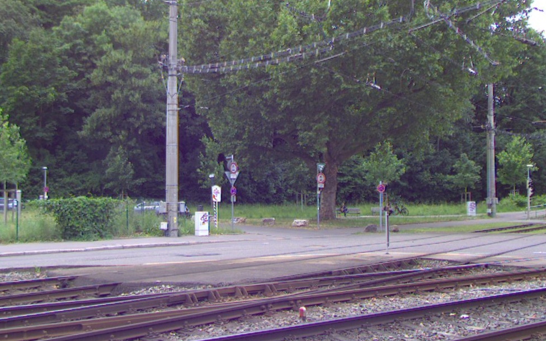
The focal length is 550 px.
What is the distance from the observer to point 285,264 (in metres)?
12.5

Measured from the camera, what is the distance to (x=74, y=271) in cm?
1097

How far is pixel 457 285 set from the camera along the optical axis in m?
11.1

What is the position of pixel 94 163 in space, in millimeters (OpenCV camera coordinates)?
(-17689, -675, 52956)

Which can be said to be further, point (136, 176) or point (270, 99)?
point (136, 176)

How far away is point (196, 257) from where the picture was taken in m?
14.0

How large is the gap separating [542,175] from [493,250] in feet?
159

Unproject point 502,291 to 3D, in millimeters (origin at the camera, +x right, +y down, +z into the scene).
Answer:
(3777, 1947, 9606)

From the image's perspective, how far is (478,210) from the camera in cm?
4767

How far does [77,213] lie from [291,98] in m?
14.3

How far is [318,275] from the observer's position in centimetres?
1134

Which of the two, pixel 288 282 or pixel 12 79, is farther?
pixel 12 79

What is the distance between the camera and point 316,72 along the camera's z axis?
30173 millimetres

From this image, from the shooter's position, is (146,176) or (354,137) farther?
(146,176)

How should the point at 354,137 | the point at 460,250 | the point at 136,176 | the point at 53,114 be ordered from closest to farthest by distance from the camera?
the point at 460,250 < the point at 354,137 < the point at 136,176 < the point at 53,114

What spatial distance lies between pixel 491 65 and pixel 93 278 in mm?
34684

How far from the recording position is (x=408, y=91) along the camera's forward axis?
1433 inches

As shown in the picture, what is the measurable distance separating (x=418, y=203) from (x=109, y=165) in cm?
2880

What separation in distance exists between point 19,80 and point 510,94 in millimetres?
54228

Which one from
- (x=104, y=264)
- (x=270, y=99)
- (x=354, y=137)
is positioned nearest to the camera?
(x=104, y=264)

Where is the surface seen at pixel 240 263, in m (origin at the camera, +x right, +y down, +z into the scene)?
(-0.77, 2.08, 12.83)

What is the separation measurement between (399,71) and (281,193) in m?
31.0

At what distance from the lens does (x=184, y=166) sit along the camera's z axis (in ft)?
180
